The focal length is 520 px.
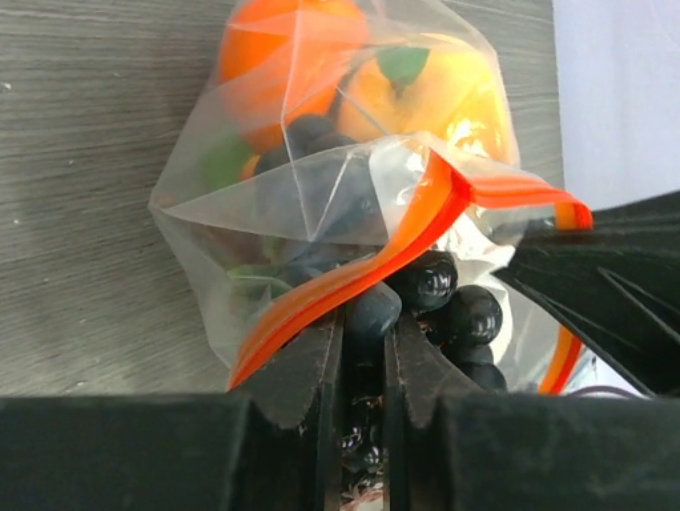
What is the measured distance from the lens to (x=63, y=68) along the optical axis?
22.3 cm

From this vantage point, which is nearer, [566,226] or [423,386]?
[423,386]

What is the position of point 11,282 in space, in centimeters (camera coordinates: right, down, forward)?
(-13.0, 1.1, 21.2)

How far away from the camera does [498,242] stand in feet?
0.54

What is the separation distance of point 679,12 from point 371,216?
625 millimetres

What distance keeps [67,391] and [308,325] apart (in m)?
0.16

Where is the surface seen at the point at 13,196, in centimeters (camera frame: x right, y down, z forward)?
(-12.9, -2.3, 21.1)

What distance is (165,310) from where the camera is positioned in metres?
0.26

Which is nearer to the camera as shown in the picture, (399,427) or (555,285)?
(399,427)

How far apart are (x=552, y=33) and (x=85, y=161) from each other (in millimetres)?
558

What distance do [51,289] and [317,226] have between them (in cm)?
14.1

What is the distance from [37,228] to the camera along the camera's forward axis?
0.22 meters

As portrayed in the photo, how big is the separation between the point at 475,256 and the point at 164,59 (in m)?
0.19

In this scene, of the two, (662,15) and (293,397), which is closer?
(293,397)

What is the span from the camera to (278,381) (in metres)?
0.09

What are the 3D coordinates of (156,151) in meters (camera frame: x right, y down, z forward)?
(-0.088, -0.050, 0.253)

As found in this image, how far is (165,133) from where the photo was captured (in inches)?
10.10

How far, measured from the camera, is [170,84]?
0.26 metres

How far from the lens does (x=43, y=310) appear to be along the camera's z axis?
0.22 metres

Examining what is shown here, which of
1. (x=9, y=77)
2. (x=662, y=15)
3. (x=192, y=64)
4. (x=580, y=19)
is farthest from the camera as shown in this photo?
(x=580, y=19)

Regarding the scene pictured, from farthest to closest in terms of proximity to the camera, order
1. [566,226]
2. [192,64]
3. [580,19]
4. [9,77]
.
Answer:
[580,19] > [192,64] > [9,77] > [566,226]

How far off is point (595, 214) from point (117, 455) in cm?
16.6

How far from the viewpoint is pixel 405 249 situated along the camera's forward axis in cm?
12.4
